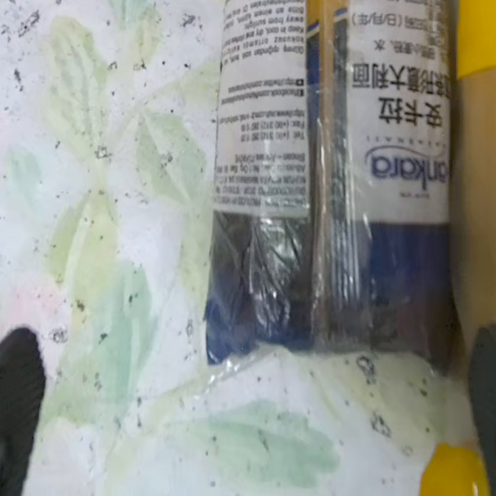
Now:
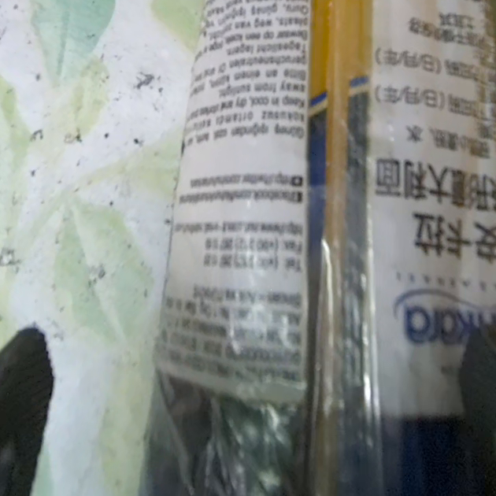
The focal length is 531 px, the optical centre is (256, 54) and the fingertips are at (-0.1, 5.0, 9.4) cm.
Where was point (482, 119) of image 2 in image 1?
[430, 32]
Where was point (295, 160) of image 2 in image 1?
[298, 68]
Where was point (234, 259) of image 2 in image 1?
[260, 135]
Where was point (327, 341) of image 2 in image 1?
[322, 180]
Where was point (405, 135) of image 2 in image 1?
[373, 46]
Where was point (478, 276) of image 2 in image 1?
[427, 137]
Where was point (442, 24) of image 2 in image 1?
out of view
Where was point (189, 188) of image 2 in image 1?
[227, 94]
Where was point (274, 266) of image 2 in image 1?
[287, 137]
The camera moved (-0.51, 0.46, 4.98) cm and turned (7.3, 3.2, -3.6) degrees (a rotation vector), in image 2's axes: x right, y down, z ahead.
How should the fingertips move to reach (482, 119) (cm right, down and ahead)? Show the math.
In image 1: (430, 32)
Lens distortion: small
With the camera's turn undone = (430, 32) rotated by (-7.3, -3.2, 3.6) degrees = (397, 109)
Shift in x = 397 − 482 = -85 px
Pixels from centre = 397 − 256 = 141 px
Depth = (focal length × move right − pixels from centre × move ahead) ÷ shift = (531 × (-0.51) − 141 × 4.98) ÷ (-85) = (-270.81 − 702.18) ÷ (-85) = -972.99 ÷ (-85) = 11.4 cm
Right of the camera = (x − centre x) × depth ÷ focal length = (482 − 256) × 11.4 ÷ 531 = 4.9 cm
Down from the camera = (y − centre y) × depth ÷ focal length = (119 − 54) × 11.4 ÷ 531 = 1.4 cm
From the fingertips = (right, down, depth) − fingertips = (4.9, 1.4, 11.4) − (-0.1, 5.0, 9.4) = (5.0, -3.6, 2.0) cm
Would closing now pinch that exact spot? no
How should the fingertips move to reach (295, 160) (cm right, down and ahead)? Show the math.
In image 1: (298, 68)
Lens distortion: small
With the camera's turn undone = (298, 68) rotated by (-7.3, -3.2, 3.6) degrees = (265, 138)
Shift in x = 265 − 295 = -30 px
Pixels from centre = 265 − 256 = 9 px
Depth = (focal length × move right − pixels from centre × move ahead) ÷ shift = (531 × (-0.51) − 9 × 4.98) ÷ (-30) = (-270.81 − 44.82) ÷ (-30) = -315.63 ÷ (-30) = 10.5 cm
Right of the camera ≈ 0.8 cm
Down from the camera ≈ 1.9 cm
From the fingertips = (right, down, depth) − fingertips = (0.8, 1.9, 10.5) − (-0.1, 5.0, 9.4) = (0.9, -3.1, 1.1) cm
Would closing now pinch that exact spot? no
